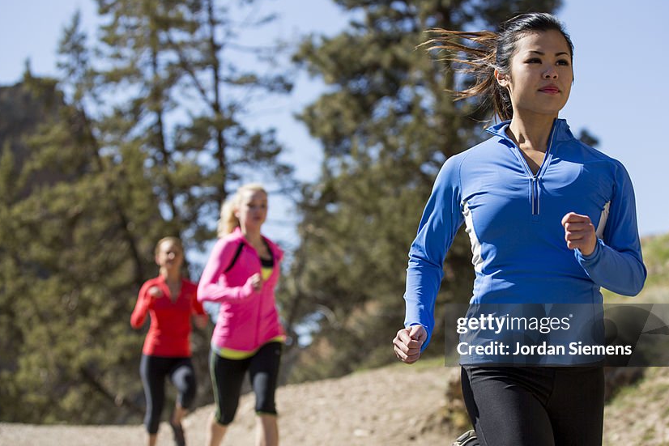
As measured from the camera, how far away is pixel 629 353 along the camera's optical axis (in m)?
2.75

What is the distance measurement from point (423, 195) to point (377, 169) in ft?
5.27

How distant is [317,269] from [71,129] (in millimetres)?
7590

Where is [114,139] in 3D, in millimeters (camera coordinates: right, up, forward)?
(-5555, 2106, 20634)

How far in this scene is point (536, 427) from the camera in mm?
2269

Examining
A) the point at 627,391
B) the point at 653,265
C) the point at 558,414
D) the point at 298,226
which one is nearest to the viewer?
the point at 558,414

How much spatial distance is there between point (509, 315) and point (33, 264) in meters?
20.1

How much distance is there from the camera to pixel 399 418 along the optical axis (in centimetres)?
868

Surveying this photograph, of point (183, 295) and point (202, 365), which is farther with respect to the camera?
point (202, 365)

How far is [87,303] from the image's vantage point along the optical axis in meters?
19.7

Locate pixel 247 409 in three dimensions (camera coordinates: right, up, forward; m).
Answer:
(-1.16, -2.49, 10.76)

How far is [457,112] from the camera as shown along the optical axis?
1558 centimetres

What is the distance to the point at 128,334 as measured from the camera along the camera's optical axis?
1914 cm

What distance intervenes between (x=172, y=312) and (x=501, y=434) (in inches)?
215

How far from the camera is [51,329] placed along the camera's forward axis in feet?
63.5

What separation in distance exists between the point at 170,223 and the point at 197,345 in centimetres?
306

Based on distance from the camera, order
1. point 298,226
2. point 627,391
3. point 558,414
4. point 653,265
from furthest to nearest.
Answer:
1. point 298,226
2. point 653,265
3. point 627,391
4. point 558,414

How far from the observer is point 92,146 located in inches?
832

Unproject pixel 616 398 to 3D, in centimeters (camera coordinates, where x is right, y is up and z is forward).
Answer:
(252, -157, 708)

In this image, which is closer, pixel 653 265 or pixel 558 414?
pixel 558 414

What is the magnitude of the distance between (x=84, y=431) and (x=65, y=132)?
11679mm

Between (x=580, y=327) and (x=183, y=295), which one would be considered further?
(x=183, y=295)

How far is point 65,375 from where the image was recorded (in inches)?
787
